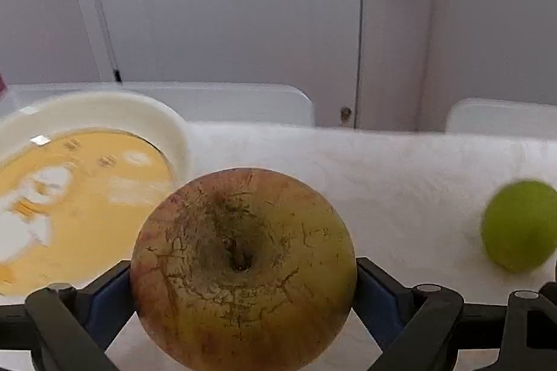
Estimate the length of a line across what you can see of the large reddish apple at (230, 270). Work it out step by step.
Physical span ~ 6.6 cm
Edge pixels: (134, 247), (351, 300)
Span in the image = sqrt((351 - 134)**2 + (300 - 247)**2) = 223 px
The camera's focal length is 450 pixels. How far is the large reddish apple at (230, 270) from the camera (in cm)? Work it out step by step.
Distance = focal length * physical span / span in the image = 450 * 6.6 / 223 = 13.3 cm
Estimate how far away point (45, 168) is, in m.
0.325
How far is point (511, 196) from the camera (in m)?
0.217
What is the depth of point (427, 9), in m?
1.082
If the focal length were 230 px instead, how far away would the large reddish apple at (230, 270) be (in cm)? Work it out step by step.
Distance = focal length * physical span / span in the image = 230 * 6.6 / 223 = 6.8 cm
